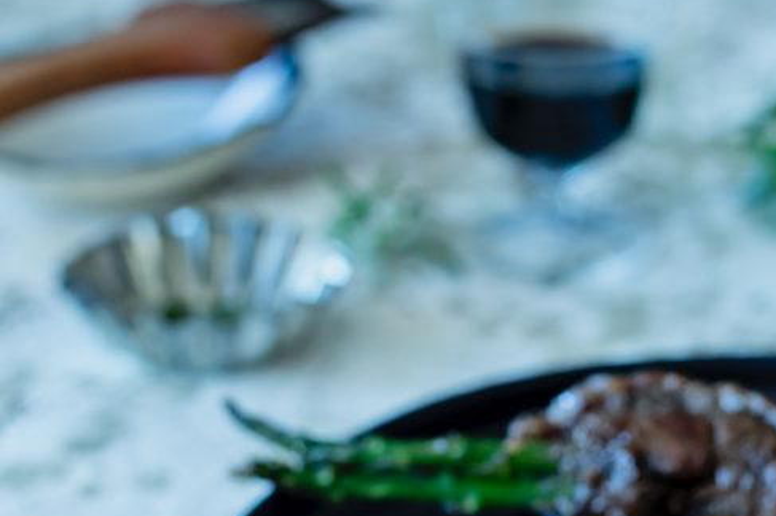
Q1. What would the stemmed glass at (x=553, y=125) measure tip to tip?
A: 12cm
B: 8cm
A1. B

